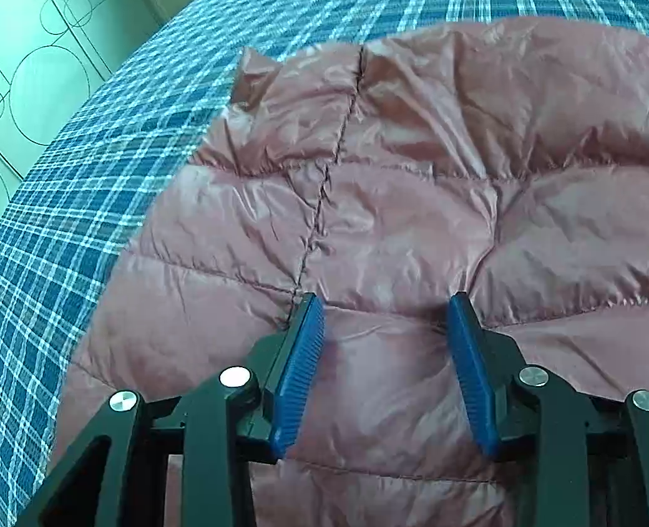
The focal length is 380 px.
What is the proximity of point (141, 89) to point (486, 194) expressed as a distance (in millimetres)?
432

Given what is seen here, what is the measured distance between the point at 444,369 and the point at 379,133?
10.2 cm

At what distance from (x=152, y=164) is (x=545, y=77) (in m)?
0.276

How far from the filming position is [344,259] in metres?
0.134

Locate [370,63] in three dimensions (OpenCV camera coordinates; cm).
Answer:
(2.1, -9.9, 17.2)

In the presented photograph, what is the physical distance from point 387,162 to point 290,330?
82mm

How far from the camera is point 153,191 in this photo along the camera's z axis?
0.856 feet

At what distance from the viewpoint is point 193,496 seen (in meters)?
0.052

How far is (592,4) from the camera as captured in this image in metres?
0.217

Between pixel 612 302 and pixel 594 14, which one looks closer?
pixel 612 302

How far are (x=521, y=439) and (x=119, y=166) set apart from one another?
0.348 m

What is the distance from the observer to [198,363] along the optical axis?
123 millimetres

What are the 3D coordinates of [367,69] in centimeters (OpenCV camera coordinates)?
(1.9, -9.5, 17.3)

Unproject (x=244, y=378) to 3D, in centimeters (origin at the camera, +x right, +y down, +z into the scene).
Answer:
(-1.8, 2.5, 8.2)

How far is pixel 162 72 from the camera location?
15.89 inches

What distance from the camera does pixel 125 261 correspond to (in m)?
0.160

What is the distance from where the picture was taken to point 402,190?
14.1cm

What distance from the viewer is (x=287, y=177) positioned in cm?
16.2

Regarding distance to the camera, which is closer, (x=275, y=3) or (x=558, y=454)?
(x=558, y=454)

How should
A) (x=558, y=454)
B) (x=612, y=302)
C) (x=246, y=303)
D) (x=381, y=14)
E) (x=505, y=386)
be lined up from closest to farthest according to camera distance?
(x=558, y=454)
(x=505, y=386)
(x=612, y=302)
(x=246, y=303)
(x=381, y=14)

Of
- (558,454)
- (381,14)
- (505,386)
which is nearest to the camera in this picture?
(558,454)

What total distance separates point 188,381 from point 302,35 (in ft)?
1.054

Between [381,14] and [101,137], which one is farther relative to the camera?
[101,137]
